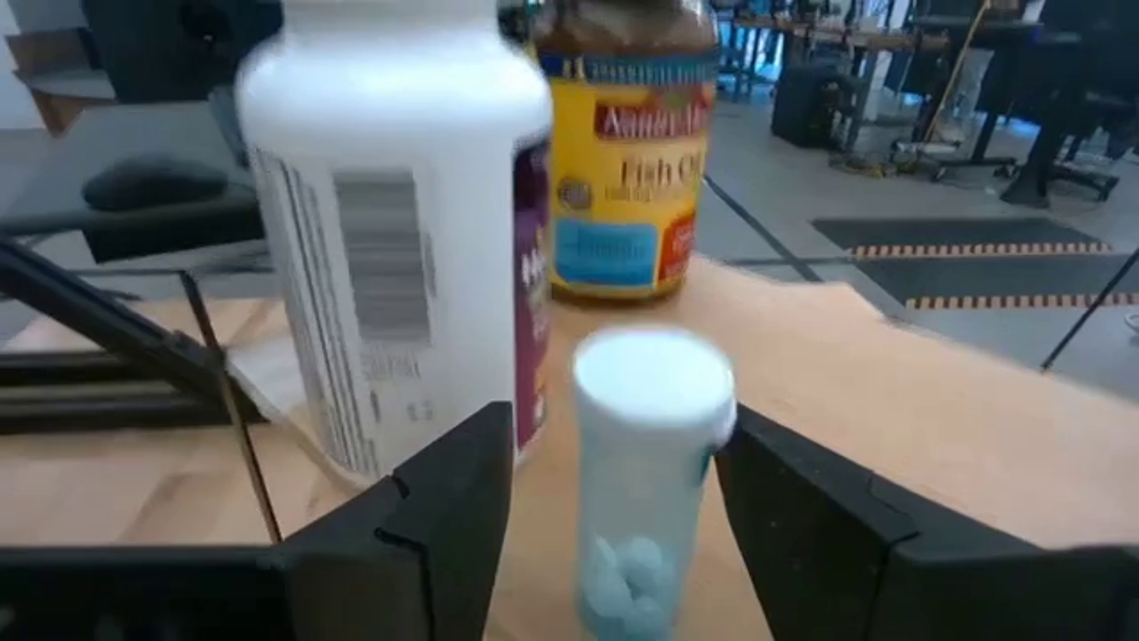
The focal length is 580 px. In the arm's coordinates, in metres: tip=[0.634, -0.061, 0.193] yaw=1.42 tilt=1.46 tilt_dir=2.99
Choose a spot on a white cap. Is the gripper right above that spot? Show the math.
White cap: pixel (654, 381)
Going straight down, the gripper lands at: (620, 419)
Error right in the picture ≈ 0.003 m
Error up in the picture ≈ -0.008 m, ignoring height (the point only appears above the landing spot because of the viewpoint)
Picture right, in the arm's axes = (cos(yaw), sin(yaw)) = (cos(1.42), sin(1.42)) = (0.150, 0.989)
Picture up, in the arm's axes = (-sin(yaw), cos(yaw)) = (-0.989, 0.150)
Move = error right × picture right + error up × picture up = 0.003 × (0.150, 0.989) + (-0.008) × (-0.989, 0.150) = (0.008, 0.002) m
Goal = tip + move = (0.634, -0.061) + (0.008, 0.002) = (0.642, -0.059) m
Length of the move = √(0.008² + 0.002²) = 0.008 m
Lined up (within 0.02 m)? 0.008 < 0.02, so yes
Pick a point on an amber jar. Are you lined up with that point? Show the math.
Amber jar: pixel (627, 52)
Going straight down, the gripper lands at: (620, 419)
Error right in the picture ≈ 0.007 m
Error up in the picture ≈ 0.119 m
Picture right, in the arm's axes = (cos(yaw), sin(yaw)) = (cos(1.42), sin(1.42)) = (0.150, 0.989)
Picture up, in the arm's axes = (-sin(yaw), cos(yaw)) = (-0.989, 0.150)
Move = error right × picture right + error up × picture up = 0.007 × (0.150, 0.989) + 0.119 × (-0.989, 0.150) = (-0.117, 0.025) m
Goal = tip + move = (0.634, -0.061) + (-0.117, 0.025) = (0.517, -0.036) m
Length of the move = √((-0.117)² + 0.025²) = 0.120 m
Lined up (within 0.02 m)? 0.120 ≥ 0.02, so no
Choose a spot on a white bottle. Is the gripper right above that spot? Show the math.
White bottle: pixel (394, 104)
Going straight down, the gripper lands at: (620, 419)
Error right in the picture ≈ -0.042 m
Error up in the picture ≈ 0.016 m
Picture right, in the arm's axes = (cos(yaw), sin(yaw)) = (cos(1.42), sin(1.42)) = (0.150, 0.989)
Picture up, in the arm's axes = (-sin(yaw), cos(yaw)) = (-0.989, 0.150)
Move = error right × picture right + error up × picture up = -0.042 × (0.150, 0.989) + 0.016 × (-0.989, 0.150) = (-0.022, -0.039) m
Goal = tip + move = (0.634, -0.061) + (-0.022, -0.039) = (0.612, -0.100) m
Length of the move = √((-0.022)² + (-0.039)²) = 0.045 m
Lined up (within 0.02 m)? 0.045 ≥ 0.02, so no
